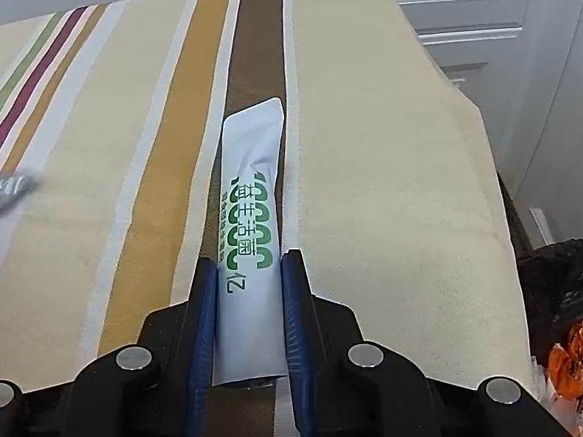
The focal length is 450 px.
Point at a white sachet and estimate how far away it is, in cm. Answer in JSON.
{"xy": [251, 347], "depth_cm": 10.0}
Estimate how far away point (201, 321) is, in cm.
8.9
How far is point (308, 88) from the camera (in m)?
0.219
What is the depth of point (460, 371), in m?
0.116
